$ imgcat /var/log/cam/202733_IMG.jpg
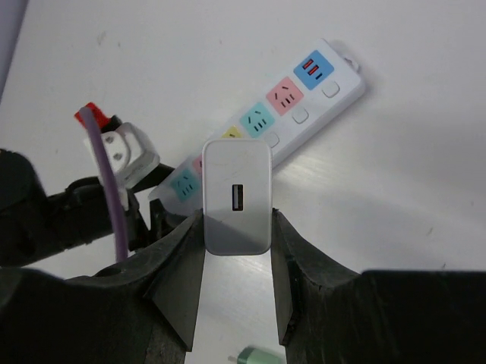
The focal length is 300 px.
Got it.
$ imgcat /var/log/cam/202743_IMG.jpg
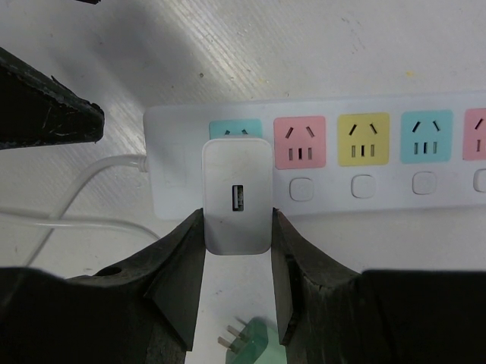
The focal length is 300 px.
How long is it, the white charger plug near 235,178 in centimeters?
Somewhere around 5.3 centimetres.
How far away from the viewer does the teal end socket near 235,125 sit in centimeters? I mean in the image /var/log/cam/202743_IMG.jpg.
The teal end socket near 235,125 sits about 19.4 centimetres away.
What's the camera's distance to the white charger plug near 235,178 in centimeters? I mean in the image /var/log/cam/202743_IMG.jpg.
It's about 13.4 centimetres away.
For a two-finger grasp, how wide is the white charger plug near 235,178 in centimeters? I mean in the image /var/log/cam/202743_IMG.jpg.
It's about 3.1 centimetres across.
